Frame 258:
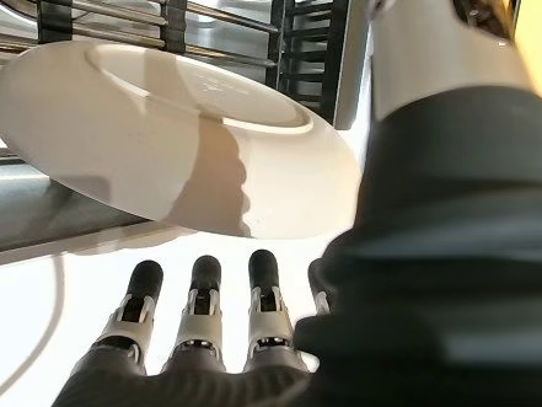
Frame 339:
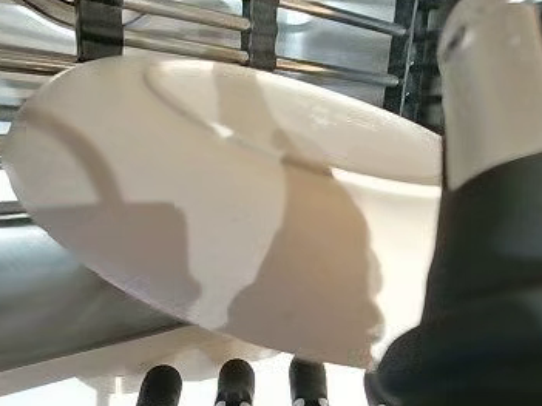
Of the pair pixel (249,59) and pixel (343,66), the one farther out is pixel (343,66).
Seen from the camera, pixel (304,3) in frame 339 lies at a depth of 27.3 cm.
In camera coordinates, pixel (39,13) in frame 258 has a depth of 19.1 cm.
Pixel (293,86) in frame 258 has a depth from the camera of 33.4 cm.
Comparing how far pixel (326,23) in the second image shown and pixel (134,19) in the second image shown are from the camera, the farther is pixel (326,23) in the second image shown.
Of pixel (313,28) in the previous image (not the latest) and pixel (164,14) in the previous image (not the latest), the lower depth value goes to pixel (164,14) in the previous image (not the latest).
